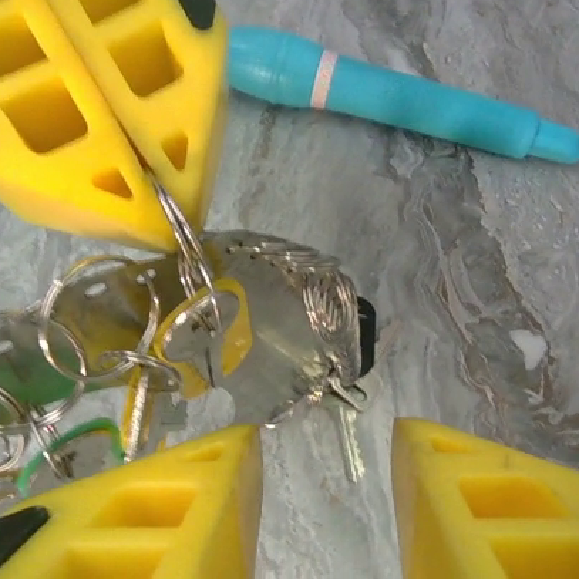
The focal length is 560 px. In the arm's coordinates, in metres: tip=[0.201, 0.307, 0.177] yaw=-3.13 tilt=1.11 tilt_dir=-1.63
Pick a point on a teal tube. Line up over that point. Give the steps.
Teal tube: at (280, 67)
Spot straight below the gripper: (274, 573)
Offset right in the picture ≈ -0.009 m
Offset up in the picture ≈ 0.261 m
Picture right, in the arm's axes = (cos(yaw), sin(yaw)) = (cos(-3.13), sin(-3.13)) = (-1.000, -0.012)
Picture up, in the arm's axes = (-sin(yaw), cos(yaw)) = (0.012, -1.000)
Move = offset right × picture right + offset up × picture up = -0.009 × (-1.000, -0.012) + 0.261 × (0.012, -1.000) = (0.012, -0.261) m
New position = tip + move = (0.201, 0.307) + (0.012, -0.261) = (0.213, 0.046) m
Distance to move = √(0.012² + (-0.261)²) = 0.261 m
Lined up before the move (within 0.02 m)? 0.261 ≥ 0.02, so no
